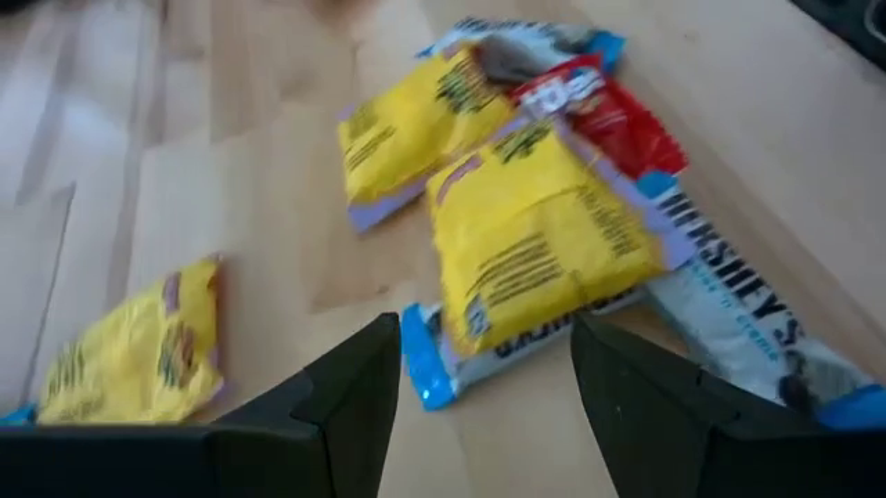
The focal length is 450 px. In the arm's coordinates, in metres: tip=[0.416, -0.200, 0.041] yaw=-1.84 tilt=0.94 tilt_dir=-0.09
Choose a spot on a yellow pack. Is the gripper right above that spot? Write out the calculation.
Yellow pack: pixel (420, 125)
Spot straight below the gripper: (504, 370)
Error right in the image ≈ -0.025 m
Error up in the image ≈ 0.094 m
Image right, in the arm's axes = (cos(yaw), sin(yaw)) = (cos(-1.84), sin(-1.84)) = (-0.266, -0.964)
Image up, in the arm's axes = (-sin(yaw), cos(yaw)) = (0.964, -0.266)
Move = error right * image right + error up * image up = -0.025 * (-0.266, -0.964) + 0.094 * (0.964, -0.266) = (0.097, -0.001) m
Target = tip + move = (0.416, -0.200) + (0.097, -0.001) = (0.513, -0.201) m
Distance to move = sqrt(0.097^2 + (-0.001)^2) = 0.097 m
Lined up (within 0.02 m)? 0.097 >= 0.02, so no
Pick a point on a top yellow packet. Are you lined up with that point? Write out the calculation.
Top yellow packet: pixel (551, 235)
Spot straight below the gripper: (504, 370)
Error right in the image ≈ 0.018 m
Error up in the image ≈ 0.031 m
Image right, in the arm's axes = (cos(yaw), sin(yaw)) = (cos(-1.84), sin(-1.84)) = (-0.266, -0.964)
Image up, in the arm's axes = (-sin(yaw), cos(yaw)) = (0.964, -0.266)
Move = error right * image right + error up * image up = 0.018 * (-0.266, -0.964) + 0.031 * (0.964, -0.266) = (0.025, -0.026) m
Target = tip + move = (0.416, -0.200) + (0.025, -0.026) = (0.441, -0.226) m
Distance to move = sqrt(0.025^2 + (-0.026)^2) = 0.036 m
Lined up (within 0.02 m)? 0.036 >= 0.02, so no
